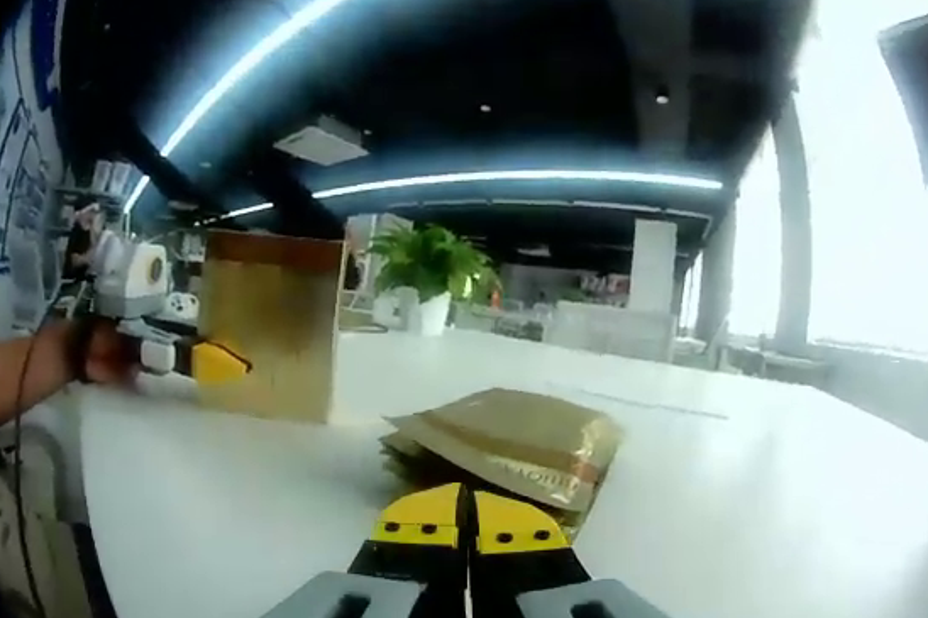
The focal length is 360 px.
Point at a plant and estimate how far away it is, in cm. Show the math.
Pixel: (425, 259)
Opposite edges: (431, 226), (436, 296)
Apparent size = √((436 − 431)² + (296 − 226)²) = 70 px
Physical size ≈ 19.0 cm
Depth = focal length × physical size / apparent size = 360 × 19.0 / 70 = 97.7 cm
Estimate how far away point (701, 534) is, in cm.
15.4
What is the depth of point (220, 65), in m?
1.960
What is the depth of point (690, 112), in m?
2.508
